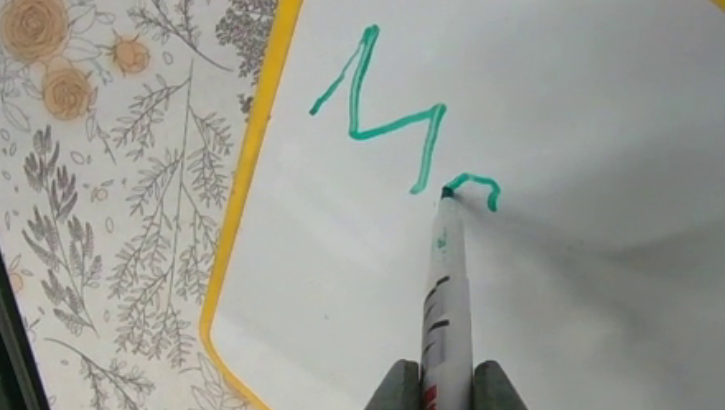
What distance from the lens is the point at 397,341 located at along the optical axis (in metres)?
0.237

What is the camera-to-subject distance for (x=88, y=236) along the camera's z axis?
393mm

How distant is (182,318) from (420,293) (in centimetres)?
19.8

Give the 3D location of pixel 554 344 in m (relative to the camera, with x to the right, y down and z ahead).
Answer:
(0.053, 0.038, 0.188)

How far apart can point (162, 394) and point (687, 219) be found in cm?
30.4

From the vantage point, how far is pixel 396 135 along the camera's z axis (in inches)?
7.32

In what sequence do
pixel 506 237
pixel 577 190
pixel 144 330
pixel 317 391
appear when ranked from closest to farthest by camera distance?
pixel 577 190
pixel 506 237
pixel 317 391
pixel 144 330

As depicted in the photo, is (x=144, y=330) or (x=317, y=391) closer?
(x=317, y=391)

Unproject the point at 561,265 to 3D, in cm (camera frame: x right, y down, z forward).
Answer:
(4.9, 1.5, 17.2)

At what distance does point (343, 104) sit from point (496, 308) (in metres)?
0.069

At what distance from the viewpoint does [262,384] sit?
1.057 ft

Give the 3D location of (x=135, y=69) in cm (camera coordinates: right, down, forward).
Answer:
(-11.6, -6.9, 39.8)

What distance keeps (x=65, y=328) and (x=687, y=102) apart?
13.71 inches

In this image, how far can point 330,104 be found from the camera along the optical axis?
0.643 ft

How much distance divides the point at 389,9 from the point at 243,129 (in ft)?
0.739

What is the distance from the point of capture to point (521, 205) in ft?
0.557

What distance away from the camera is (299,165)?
8.64 inches

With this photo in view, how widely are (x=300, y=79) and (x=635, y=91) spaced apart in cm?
9.4

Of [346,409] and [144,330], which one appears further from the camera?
[144,330]

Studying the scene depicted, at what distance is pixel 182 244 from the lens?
382mm

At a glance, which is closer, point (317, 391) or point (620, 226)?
point (620, 226)

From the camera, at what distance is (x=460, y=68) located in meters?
0.162

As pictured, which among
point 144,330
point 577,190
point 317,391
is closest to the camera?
point 577,190
